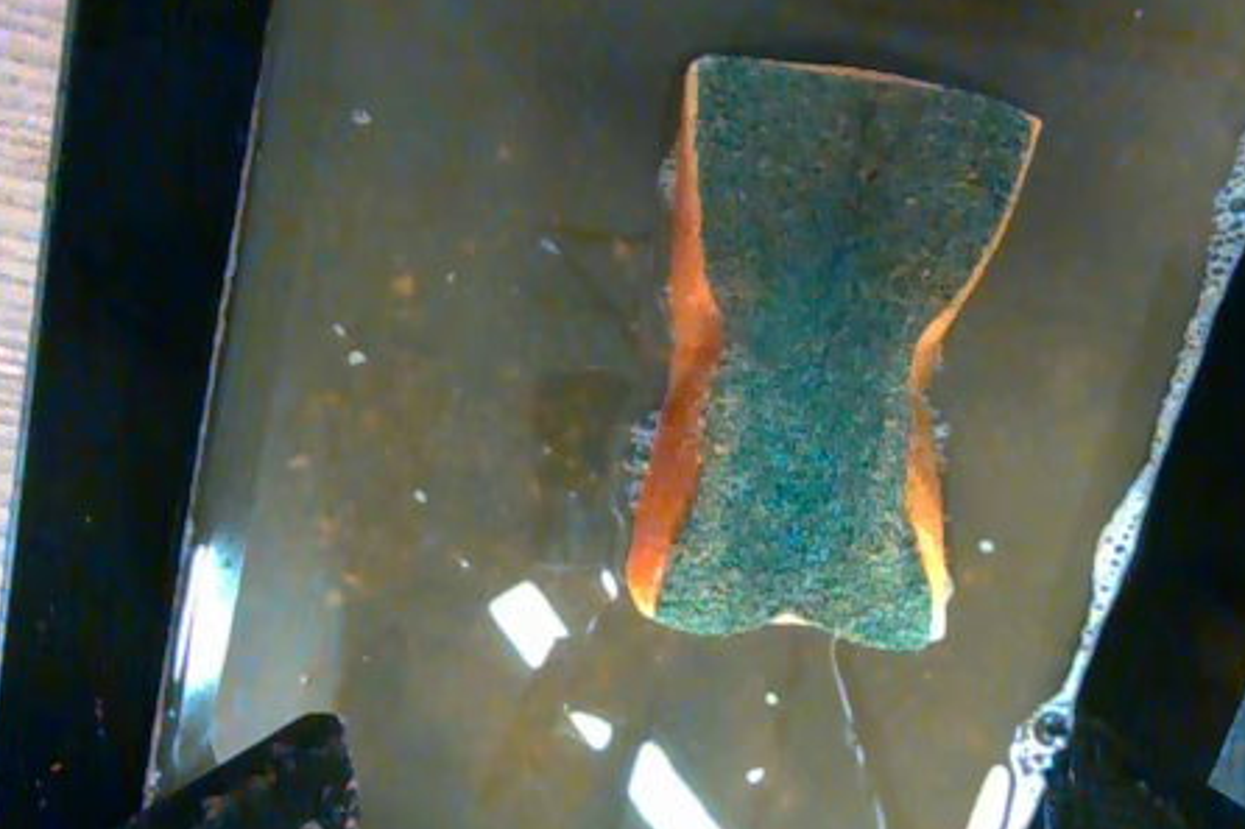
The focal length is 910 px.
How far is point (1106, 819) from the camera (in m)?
0.085
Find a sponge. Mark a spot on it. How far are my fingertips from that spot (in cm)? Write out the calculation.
Where the fingertips would meet: pixel (693, 767), depth: about 9.5 cm
Sponge: pixel (850, 168), depth: about 13.1 cm
Forward = object depth - fingertip depth = 13.1 - 9.5 = 3.6 cm
Right of the fingertips: about 2.2 cm
Down from the fingertips: about -7.4 cm
Total distance = sqrt(forward^2 + right^2 + down^2) = sqrt(3.6^2 + 2.2^2 + (-7.4)^2) = 8.5 cm
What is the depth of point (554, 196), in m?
0.158
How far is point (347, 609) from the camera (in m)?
0.174
